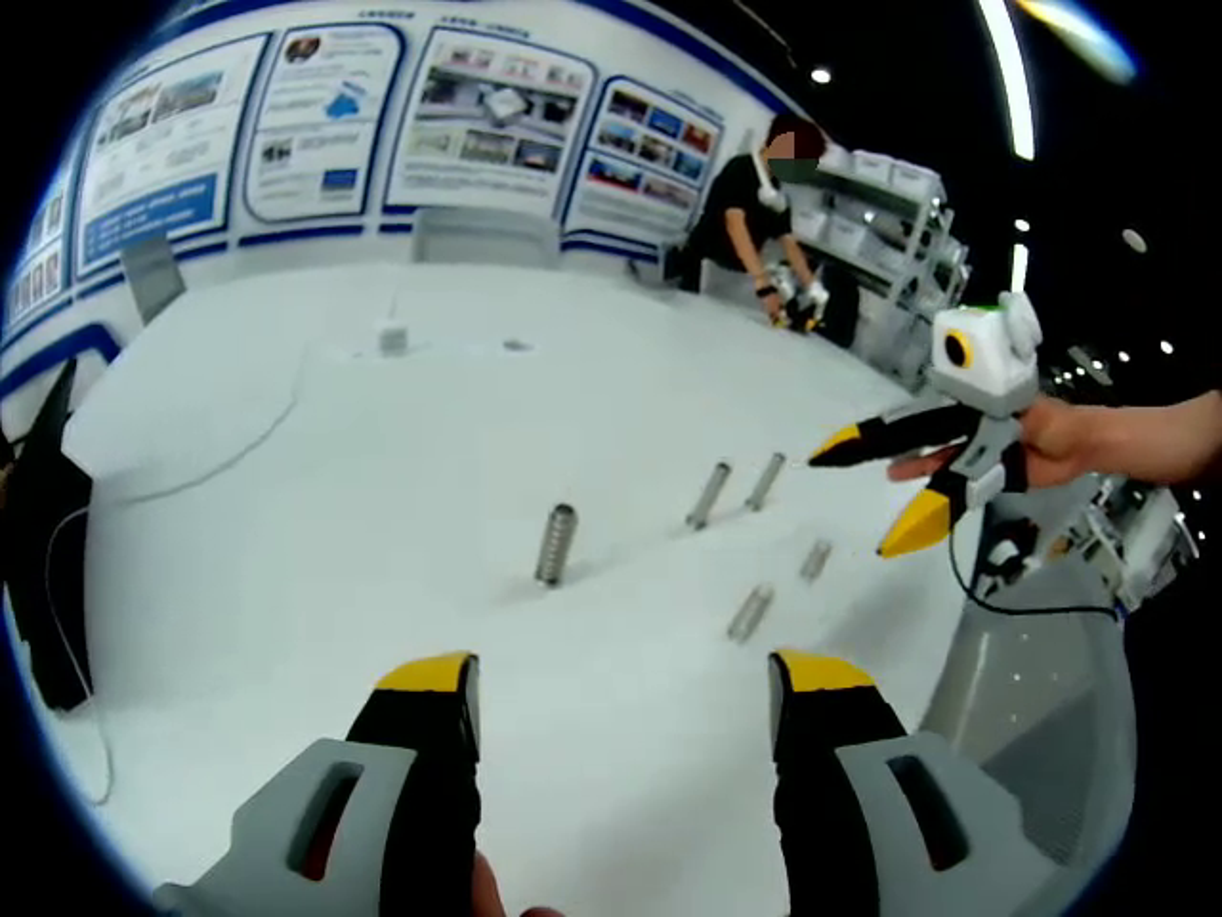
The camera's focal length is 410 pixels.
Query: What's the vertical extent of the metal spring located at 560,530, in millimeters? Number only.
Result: 56
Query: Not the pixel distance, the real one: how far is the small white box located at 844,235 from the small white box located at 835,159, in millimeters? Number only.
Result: 559
